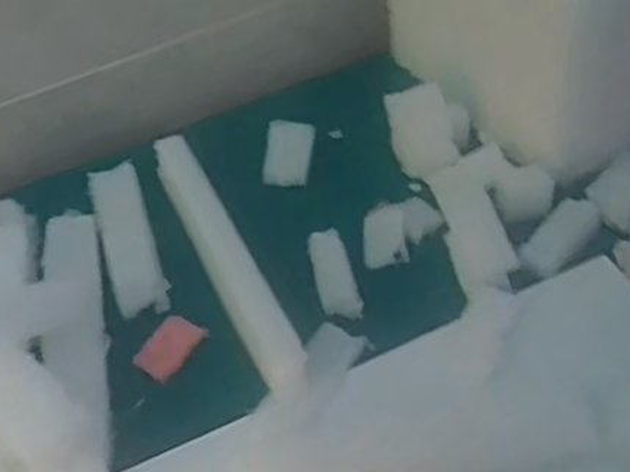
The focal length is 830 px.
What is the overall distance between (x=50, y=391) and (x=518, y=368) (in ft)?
0.85

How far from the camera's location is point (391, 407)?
465 millimetres

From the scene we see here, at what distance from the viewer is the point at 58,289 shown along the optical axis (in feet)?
1.77

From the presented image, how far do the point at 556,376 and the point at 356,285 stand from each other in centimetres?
13.6

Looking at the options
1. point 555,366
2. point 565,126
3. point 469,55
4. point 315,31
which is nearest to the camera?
point 555,366

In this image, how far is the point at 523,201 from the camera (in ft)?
1.84

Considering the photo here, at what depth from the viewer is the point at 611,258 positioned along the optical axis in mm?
524

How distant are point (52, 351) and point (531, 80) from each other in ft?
1.17

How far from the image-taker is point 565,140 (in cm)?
55.0

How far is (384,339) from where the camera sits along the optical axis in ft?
1.69

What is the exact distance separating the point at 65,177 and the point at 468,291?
304 millimetres

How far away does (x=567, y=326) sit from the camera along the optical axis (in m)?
0.48

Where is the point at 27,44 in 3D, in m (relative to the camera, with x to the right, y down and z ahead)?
(-0.224, -0.149, 0.646)

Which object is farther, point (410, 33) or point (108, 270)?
point (410, 33)

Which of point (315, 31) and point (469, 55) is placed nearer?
point (469, 55)

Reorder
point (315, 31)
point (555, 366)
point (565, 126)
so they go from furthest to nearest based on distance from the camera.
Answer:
point (315, 31) → point (565, 126) → point (555, 366)

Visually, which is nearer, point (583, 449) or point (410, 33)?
point (583, 449)

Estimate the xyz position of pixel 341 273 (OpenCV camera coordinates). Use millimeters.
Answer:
(17, 24, 533)

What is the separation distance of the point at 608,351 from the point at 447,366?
92mm

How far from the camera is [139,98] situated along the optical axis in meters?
0.70

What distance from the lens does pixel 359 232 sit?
0.57 meters

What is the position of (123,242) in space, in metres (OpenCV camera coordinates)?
(-0.132, 0.005, 0.574)

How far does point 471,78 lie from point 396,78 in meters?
0.08
